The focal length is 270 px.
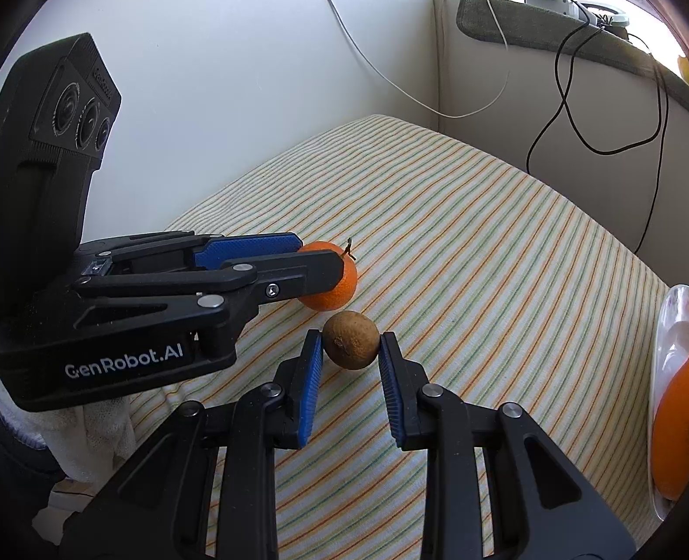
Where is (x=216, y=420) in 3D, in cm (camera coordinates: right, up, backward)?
(-3.8, -4.2, -6.6)

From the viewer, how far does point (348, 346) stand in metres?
0.109

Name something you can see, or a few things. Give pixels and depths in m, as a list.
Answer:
- round brown fruit (351, 340): 0.110 m

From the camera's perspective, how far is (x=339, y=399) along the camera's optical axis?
4.75 inches

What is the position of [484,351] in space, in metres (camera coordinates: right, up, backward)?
(0.072, -0.037, -0.122)

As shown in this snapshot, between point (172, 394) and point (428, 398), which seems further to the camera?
point (172, 394)

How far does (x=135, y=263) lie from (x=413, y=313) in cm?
14.0

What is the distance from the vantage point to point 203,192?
0.254m

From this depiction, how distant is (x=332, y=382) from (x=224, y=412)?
65 millimetres

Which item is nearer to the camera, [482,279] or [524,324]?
[524,324]

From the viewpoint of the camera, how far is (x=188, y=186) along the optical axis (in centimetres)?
23.8

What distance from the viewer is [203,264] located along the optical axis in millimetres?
109

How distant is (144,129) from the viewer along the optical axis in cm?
17.0

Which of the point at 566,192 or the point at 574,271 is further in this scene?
the point at 566,192

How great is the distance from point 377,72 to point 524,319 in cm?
34.1

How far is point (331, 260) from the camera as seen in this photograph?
104mm

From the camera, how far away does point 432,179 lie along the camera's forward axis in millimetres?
203

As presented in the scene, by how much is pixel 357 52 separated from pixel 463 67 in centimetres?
18.4
